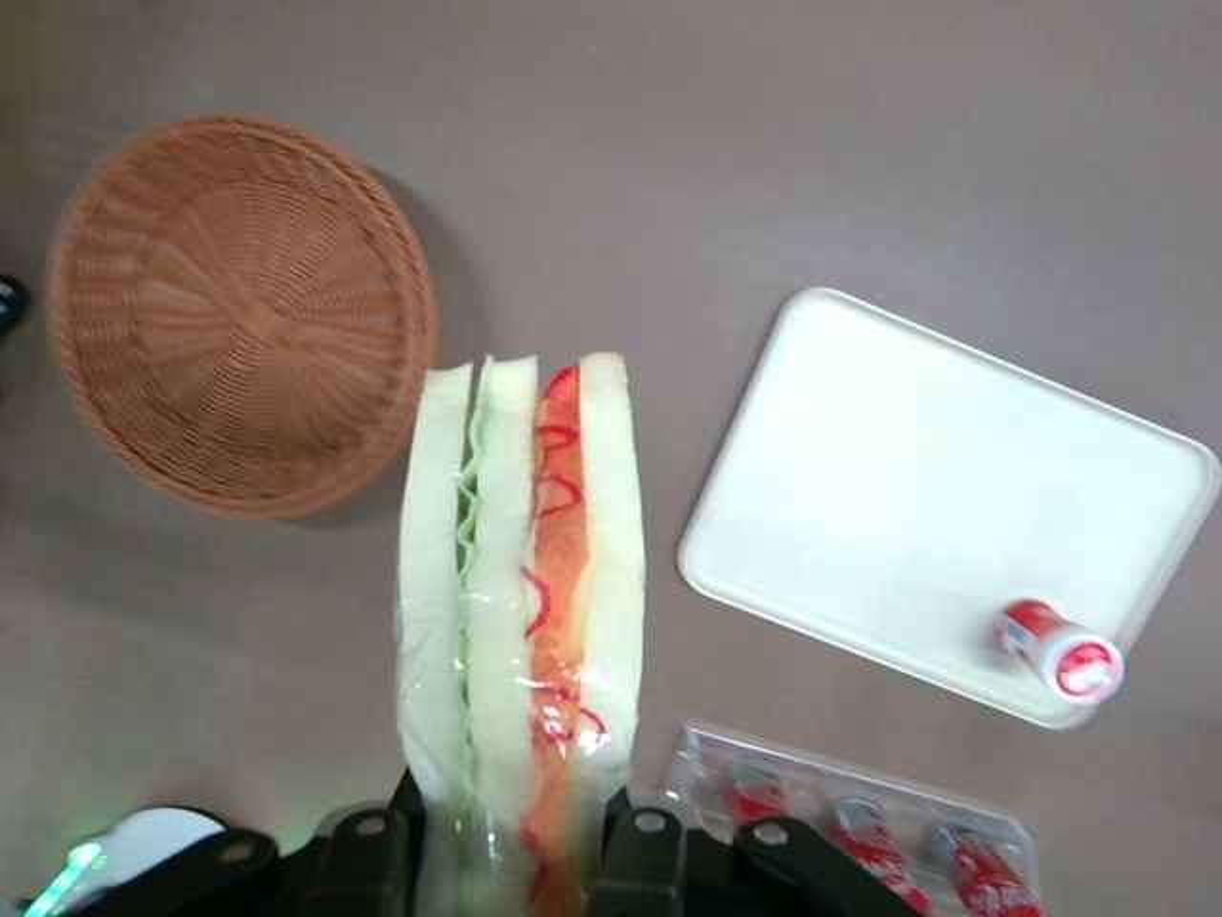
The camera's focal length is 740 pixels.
### I'm curious how wide the small red-capped bottle is. [inches] No need to be exact.
2 inches

### What is the distance between the cream tray located at (898,478) and the round reddish-brown wicker basket located at (239,312), measured point to point (inches)? No need to be exact.
21 inches

